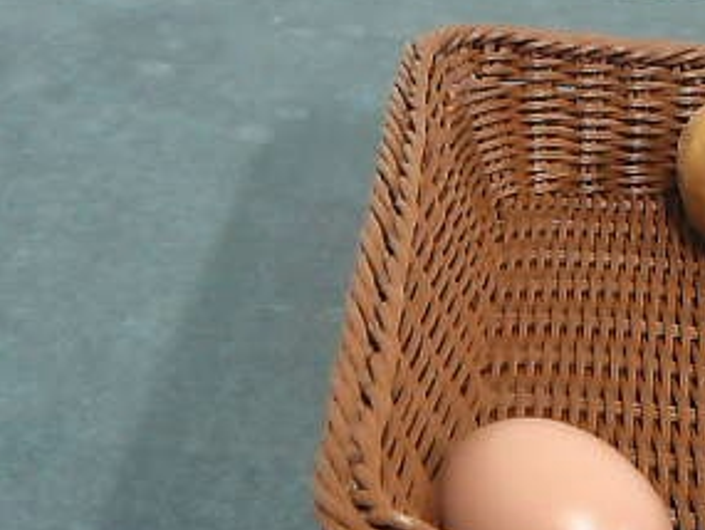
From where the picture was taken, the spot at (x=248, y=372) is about 13.7 in away.
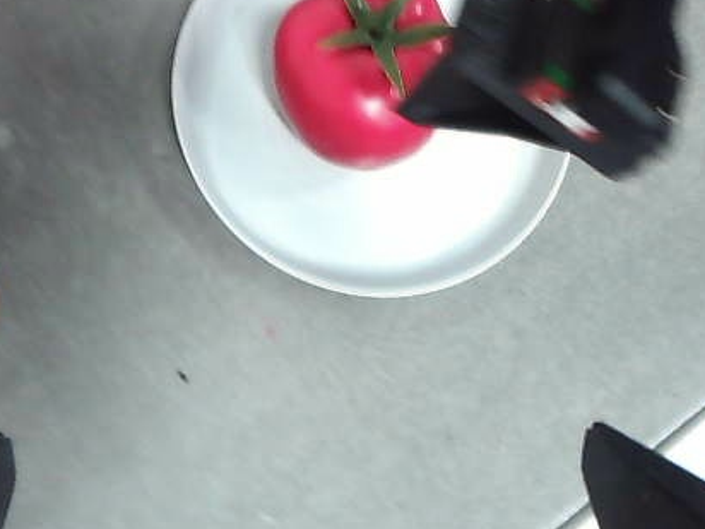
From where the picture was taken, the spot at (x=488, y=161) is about 14.9 in away.
